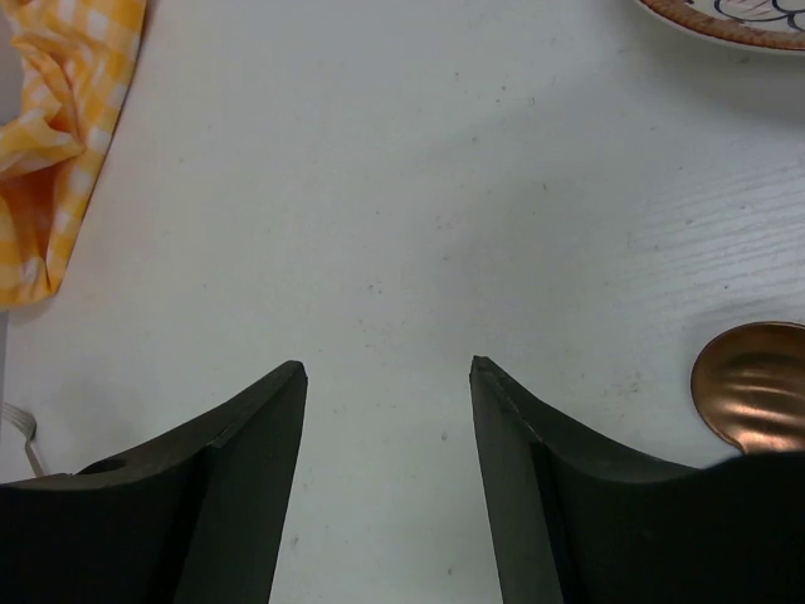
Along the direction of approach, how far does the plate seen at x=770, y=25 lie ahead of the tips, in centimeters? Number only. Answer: 10.0
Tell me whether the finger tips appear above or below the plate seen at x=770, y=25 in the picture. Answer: below
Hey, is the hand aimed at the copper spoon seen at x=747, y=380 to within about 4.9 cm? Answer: no
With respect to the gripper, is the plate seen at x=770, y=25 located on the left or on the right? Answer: right
